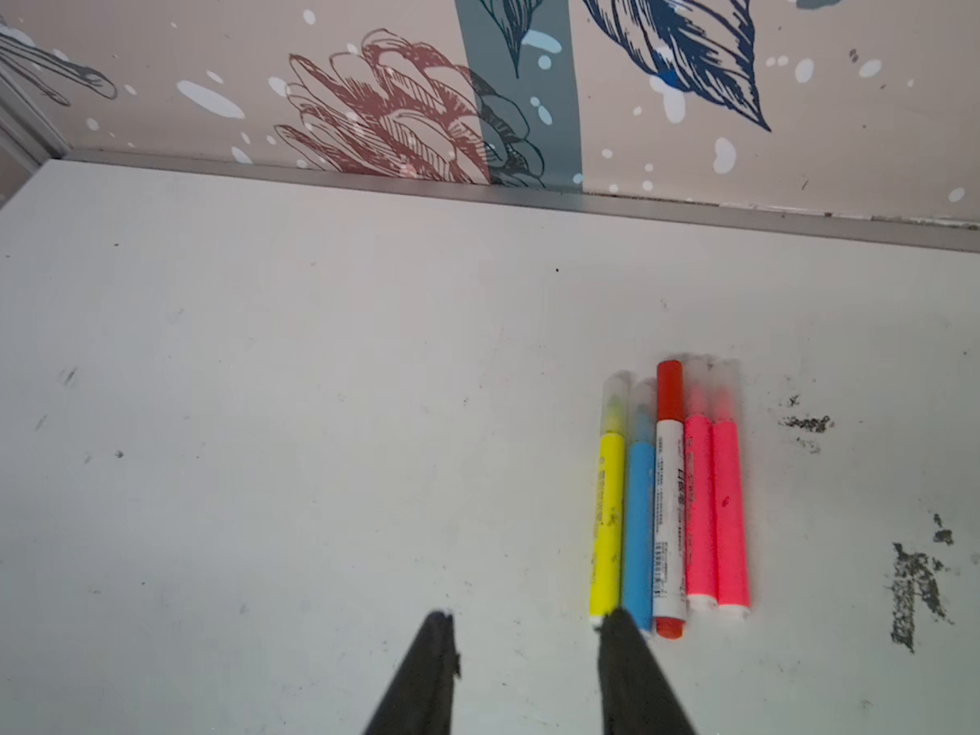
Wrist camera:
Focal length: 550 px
fingertip-to-pink pen near (695, 373) distance (cm)	27.4
the yellow pen near (614, 397) camera range (cm)	34.7
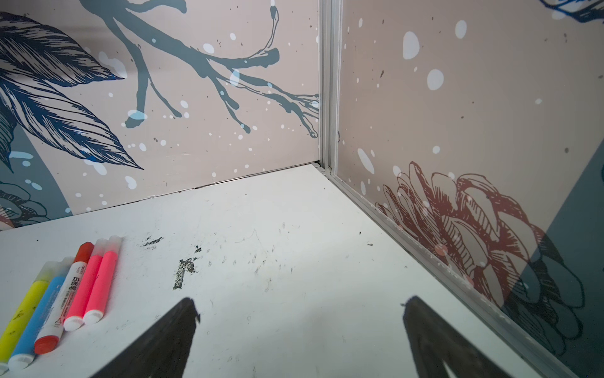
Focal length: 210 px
fingertip-to-pink pen near (97, 301) distance (cm)	26.9
the red cap near (85, 251) camera range (cm)	29.3
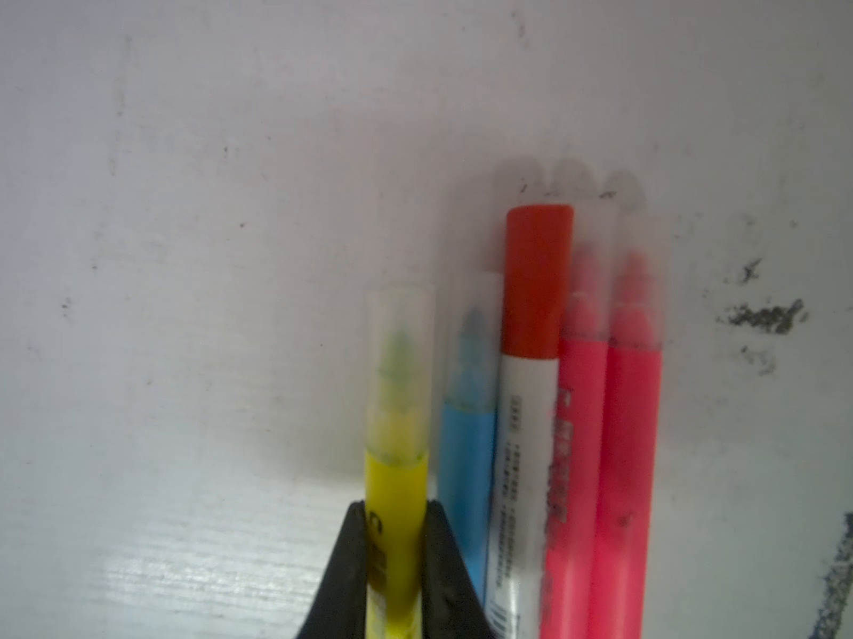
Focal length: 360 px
fingertip-to-red cap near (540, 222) distance (cm)	8.3
the yellow pen near (394, 602) camera range (cm)	8.0
